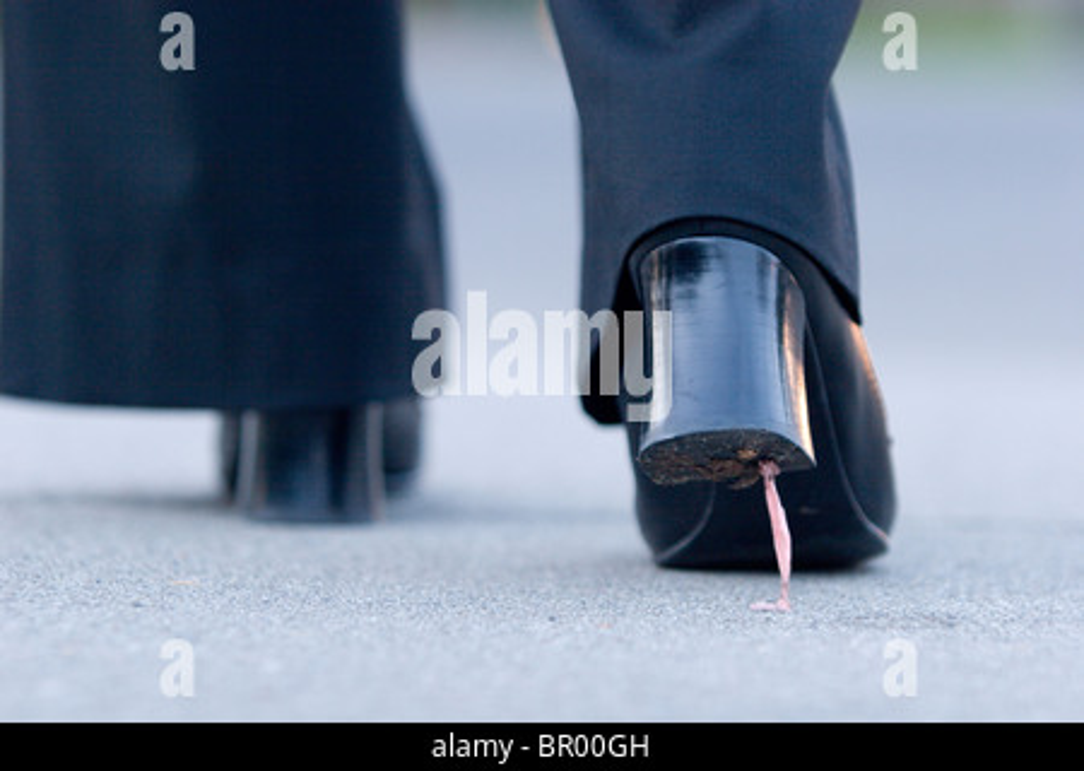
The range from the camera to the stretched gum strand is 37 inches.
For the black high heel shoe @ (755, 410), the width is 3 inches.
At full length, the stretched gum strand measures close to 2 inches.
